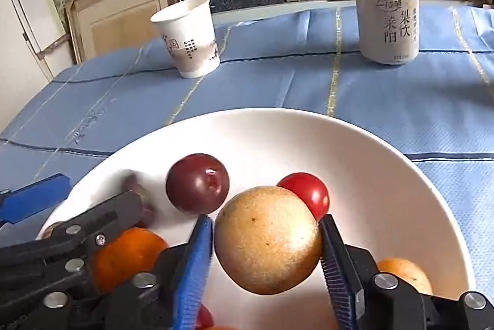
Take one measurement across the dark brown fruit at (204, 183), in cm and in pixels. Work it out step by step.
Actual size ≈ 3.9 cm
Endpoints: (165, 183), (229, 183)
Size in the image = 229 - 165 = 64 px
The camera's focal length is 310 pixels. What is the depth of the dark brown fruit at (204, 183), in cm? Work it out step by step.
Distance from the camera = focal length · actual size / size in the image = 310 · 3.9 / 64 = 18.9 cm
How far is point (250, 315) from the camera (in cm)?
14.2
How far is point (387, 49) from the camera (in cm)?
27.8
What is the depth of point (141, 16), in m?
1.120
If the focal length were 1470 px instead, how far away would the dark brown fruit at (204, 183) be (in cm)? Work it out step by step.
Distance from the camera = focal length · actual size / size in the image = 1470 · 3.9 / 64 = 89.6 cm
